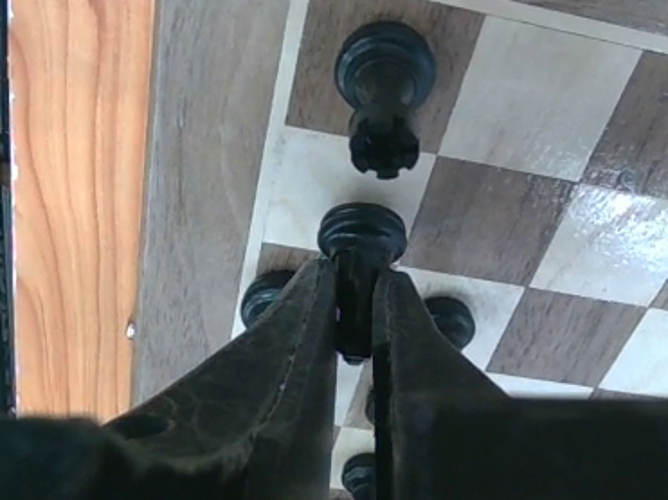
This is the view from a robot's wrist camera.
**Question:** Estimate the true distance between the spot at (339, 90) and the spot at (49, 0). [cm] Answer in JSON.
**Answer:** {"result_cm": 6.7}

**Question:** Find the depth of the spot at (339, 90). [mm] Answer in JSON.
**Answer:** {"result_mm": 135}

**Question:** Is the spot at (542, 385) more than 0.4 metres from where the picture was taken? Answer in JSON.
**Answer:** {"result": false}

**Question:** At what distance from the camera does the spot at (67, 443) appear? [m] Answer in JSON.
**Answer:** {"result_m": 0.035}

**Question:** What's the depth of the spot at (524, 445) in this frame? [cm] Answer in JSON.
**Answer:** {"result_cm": 3.3}

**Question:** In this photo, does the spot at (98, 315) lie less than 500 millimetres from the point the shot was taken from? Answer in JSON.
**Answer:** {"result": true}

